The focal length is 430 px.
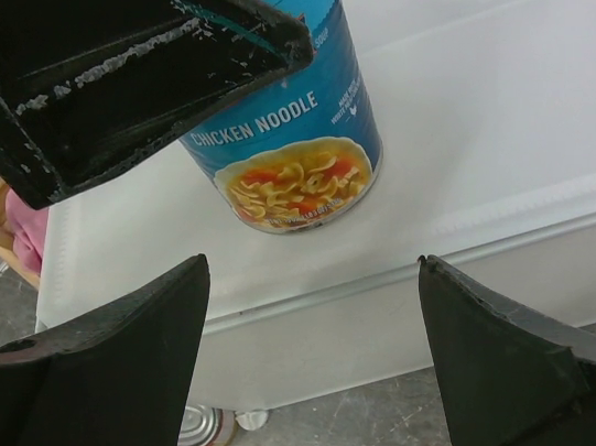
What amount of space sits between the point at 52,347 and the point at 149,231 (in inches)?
6.36

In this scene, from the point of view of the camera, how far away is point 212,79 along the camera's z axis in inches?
4.78

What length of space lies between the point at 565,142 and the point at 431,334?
12.5 cm

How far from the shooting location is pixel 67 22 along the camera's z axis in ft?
0.322

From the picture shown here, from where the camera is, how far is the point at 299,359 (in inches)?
11.31

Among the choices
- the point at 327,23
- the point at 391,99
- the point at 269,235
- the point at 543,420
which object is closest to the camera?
the point at 543,420

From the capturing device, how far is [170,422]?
11.3 cm

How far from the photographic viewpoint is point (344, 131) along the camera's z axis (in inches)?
6.59

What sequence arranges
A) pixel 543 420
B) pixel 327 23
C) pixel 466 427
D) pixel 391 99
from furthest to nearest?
1. pixel 391 99
2. pixel 327 23
3. pixel 466 427
4. pixel 543 420

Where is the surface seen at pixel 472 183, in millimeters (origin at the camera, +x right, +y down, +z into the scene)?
(81, -19, 197)

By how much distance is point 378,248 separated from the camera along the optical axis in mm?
194

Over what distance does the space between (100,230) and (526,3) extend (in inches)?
10.81

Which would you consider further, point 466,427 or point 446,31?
point 446,31

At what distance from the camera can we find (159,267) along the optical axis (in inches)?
8.67

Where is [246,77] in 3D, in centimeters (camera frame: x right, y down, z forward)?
(-1.5, -4.2, 12.6)

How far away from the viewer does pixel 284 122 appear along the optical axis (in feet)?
0.492

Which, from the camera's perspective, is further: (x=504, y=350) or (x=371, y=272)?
(x=371, y=272)

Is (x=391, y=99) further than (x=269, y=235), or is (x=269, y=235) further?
(x=391, y=99)

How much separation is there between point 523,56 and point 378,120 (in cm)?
8.6

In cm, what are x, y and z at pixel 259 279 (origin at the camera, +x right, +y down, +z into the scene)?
(-1.8, 2.6, 20.2)

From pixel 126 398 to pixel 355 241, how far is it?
12.9 centimetres

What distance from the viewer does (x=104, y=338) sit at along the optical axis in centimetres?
8.2

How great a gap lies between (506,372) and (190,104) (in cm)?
10.3
